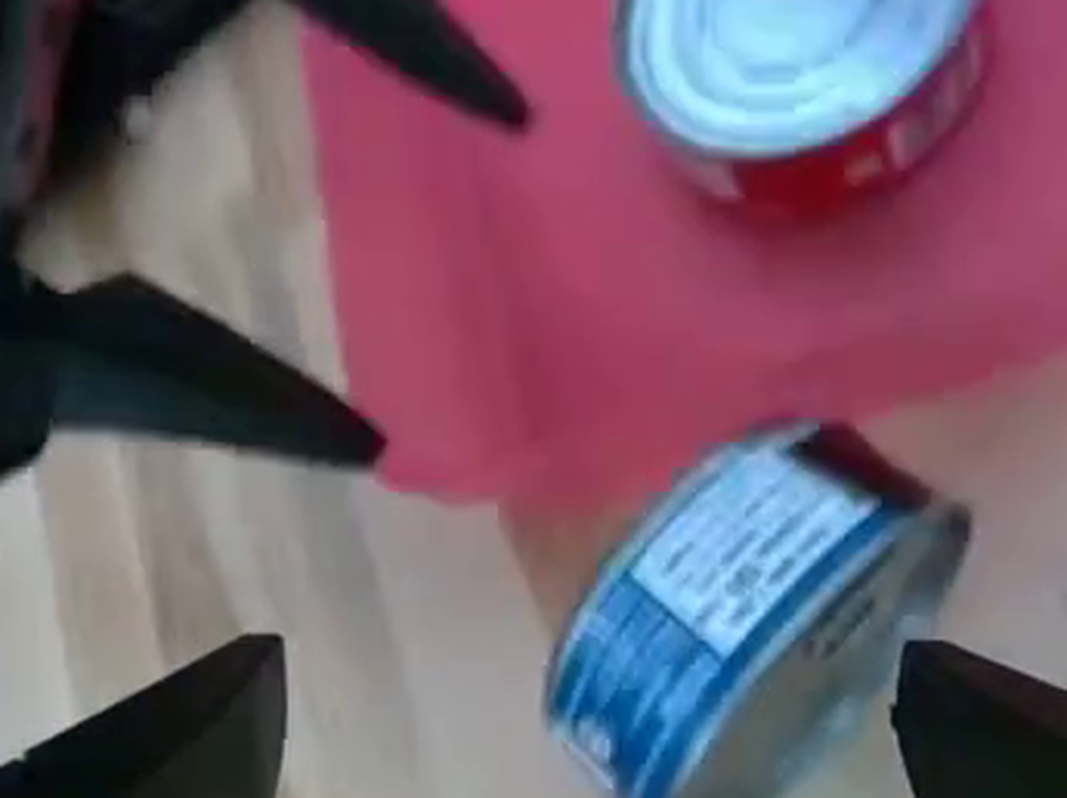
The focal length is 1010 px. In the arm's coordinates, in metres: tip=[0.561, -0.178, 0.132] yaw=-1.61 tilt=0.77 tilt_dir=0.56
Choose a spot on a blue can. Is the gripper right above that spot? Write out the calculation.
Blue can: at (746, 629)
Where the gripper would land: (731, 704)
Gap right in the image ≈ 0.004 m
Gap up in the image ≈ 0.011 m
Image right, in the arm's axes = (cos(yaw), sin(yaw)) = (cos(-1.61), sin(-1.61)) = (-0.039, -0.999)
Image up, in the arm's axes = (-sin(yaw), cos(yaw)) = (0.999, -0.039)
Move = gap right · image right + gap up · image up = 0.004 · (-0.039, -0.999) + 0.011 · (0.999, -0.039) = (0.011, -0.004) m
Goal = tip + move = (0.561, -0.178) + (0.011, -0.004) = (0.572, -0.182) m
Length of the move = √(0.011² + (-0.004)²) = 0.012 m
Lined up (within 0.02 m)? 0.012 < 0.02, so yes
